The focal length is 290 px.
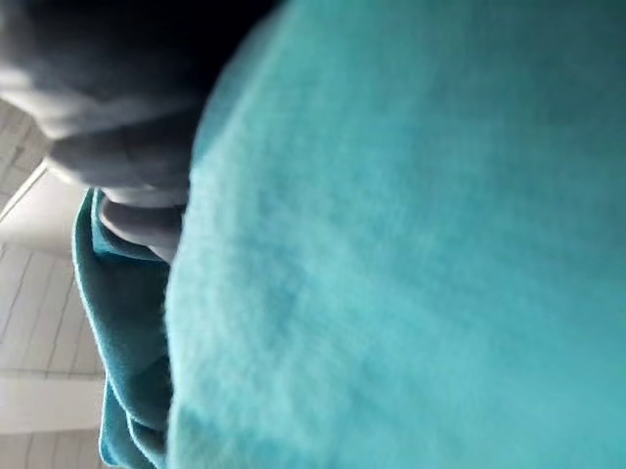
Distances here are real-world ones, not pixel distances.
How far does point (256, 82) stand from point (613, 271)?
2.23 inches

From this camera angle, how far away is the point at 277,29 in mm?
40

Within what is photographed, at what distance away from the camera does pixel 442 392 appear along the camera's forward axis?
37 millimetres

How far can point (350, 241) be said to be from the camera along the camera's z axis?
4.2 cm

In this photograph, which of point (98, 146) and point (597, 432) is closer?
point (597, 432)

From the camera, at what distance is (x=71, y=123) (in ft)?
0.171

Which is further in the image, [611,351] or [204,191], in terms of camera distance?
[204,191]

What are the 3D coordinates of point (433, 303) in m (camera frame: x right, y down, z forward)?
(0.017, 0.008, 0.039)

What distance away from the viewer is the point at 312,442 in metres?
0.043

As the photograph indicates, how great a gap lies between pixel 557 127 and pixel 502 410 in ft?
0.108

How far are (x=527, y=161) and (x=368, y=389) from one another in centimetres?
3.5

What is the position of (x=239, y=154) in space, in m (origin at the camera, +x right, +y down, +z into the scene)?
(-0.014, -0.019, 0.062)

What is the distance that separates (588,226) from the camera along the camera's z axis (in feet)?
0.104

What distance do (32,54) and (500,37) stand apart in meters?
0.083

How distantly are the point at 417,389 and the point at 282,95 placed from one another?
47 millimetres

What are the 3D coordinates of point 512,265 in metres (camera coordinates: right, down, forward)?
(0.024, 0.002, 0.035)

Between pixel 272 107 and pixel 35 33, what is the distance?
0.165 feet

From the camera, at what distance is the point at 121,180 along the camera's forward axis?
69 mm

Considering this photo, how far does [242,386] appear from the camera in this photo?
0.158 ft

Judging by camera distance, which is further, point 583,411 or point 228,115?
point 228,115

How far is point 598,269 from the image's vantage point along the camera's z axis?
31 mm
